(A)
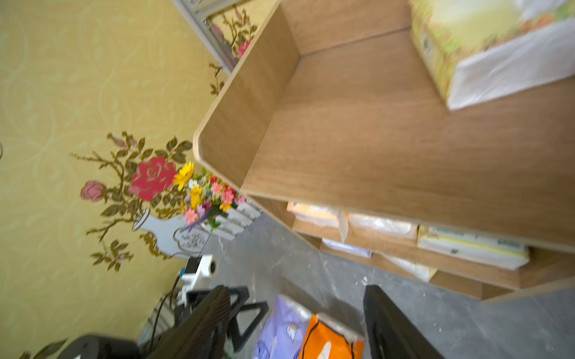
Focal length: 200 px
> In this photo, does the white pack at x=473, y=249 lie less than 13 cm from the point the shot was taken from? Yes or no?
No.
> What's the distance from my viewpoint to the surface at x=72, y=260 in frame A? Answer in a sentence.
It's about 47.2 cm away.
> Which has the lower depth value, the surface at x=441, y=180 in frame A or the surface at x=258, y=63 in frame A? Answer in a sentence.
That would be the surface at x=441, y=180 in frame A.
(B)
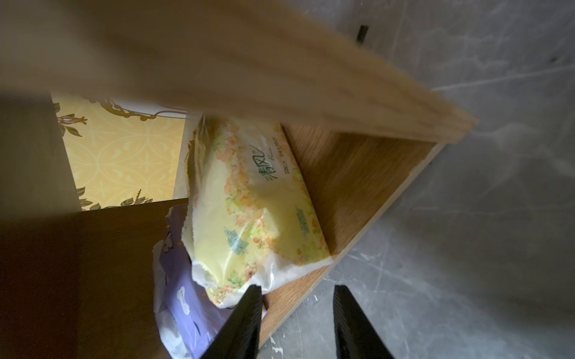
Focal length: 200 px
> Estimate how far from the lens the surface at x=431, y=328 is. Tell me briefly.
Roughly 10.6 cm.
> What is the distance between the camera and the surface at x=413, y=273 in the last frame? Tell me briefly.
Looks like 11.2 cm.
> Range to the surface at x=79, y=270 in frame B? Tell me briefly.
About 23.5 cm from the camera.
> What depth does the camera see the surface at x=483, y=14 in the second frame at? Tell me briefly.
8.4 cm.
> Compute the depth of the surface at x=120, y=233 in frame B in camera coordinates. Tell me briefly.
28.0 cm or so.
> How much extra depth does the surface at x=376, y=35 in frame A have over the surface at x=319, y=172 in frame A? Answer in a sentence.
It's 6.7 cm farther away.
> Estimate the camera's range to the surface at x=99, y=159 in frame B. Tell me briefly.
Close to 47.0 cm.
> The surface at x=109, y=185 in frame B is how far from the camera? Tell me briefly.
About 53.9 cm.
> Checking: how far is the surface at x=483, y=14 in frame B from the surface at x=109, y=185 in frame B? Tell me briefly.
Best guess: 73.5 cm.
